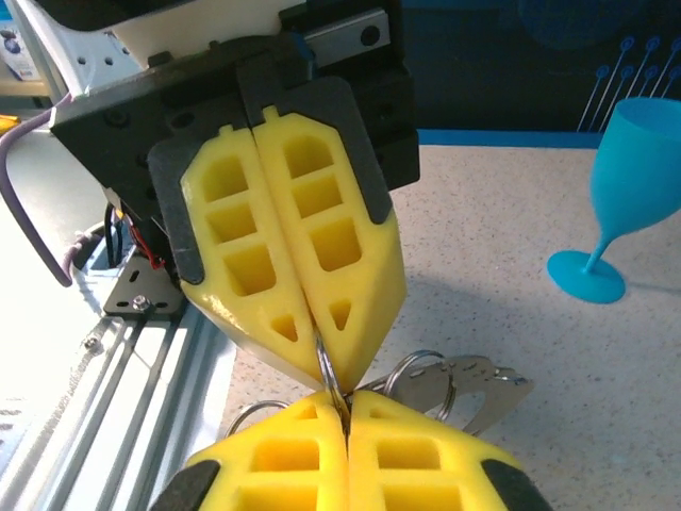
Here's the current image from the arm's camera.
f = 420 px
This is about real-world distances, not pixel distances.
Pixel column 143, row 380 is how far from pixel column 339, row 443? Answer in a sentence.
It's about 308 millimeters.
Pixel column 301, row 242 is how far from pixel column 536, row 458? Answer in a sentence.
It's about 281 millimeters.
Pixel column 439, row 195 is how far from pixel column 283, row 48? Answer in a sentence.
It's about 440 millimeters.
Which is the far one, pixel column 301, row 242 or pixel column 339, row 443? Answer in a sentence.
Pixel column 301, row 242 is further.
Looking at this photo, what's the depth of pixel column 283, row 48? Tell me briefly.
About 110 millimeters.
